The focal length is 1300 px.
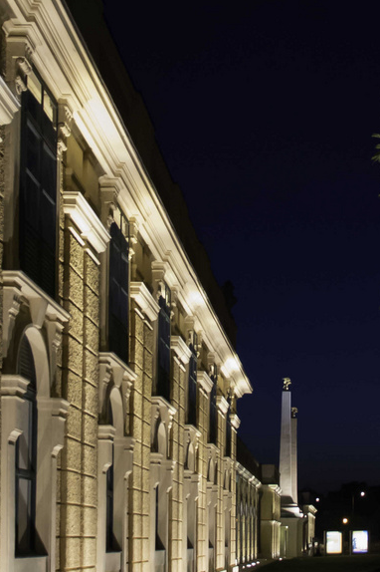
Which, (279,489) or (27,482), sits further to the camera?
(279,489)

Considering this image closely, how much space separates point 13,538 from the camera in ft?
38.7

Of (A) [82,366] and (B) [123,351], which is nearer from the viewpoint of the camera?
(A) [82,366]

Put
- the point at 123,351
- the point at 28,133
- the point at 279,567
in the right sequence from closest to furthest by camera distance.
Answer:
the point at 28,133
the point at 123,351
the point at 279,567

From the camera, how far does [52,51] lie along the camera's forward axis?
13.6m

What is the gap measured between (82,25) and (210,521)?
844 inches

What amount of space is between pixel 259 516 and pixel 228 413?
79.9 feet

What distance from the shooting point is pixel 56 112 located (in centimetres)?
1454

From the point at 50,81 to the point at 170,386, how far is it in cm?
1184

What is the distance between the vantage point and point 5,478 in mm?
11527

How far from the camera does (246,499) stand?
52.6m

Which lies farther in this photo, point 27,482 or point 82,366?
point 82,366

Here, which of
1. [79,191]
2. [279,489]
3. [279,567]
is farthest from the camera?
[279,489]

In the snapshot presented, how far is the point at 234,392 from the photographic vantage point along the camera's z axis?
46.6m

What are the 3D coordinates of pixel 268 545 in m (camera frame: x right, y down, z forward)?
(3.99, 13.23, 66.90)

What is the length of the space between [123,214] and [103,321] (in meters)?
3.26

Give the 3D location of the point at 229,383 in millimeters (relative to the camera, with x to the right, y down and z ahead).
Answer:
(1336, 3297, 44368)

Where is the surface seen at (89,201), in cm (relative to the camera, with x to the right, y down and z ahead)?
(-131, -109, 1679)

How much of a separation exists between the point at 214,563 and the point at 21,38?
25.1 meters

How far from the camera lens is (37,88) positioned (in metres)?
13.5

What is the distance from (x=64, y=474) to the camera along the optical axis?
14756mm

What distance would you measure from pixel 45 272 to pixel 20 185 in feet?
4.67

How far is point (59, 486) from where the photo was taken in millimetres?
14619
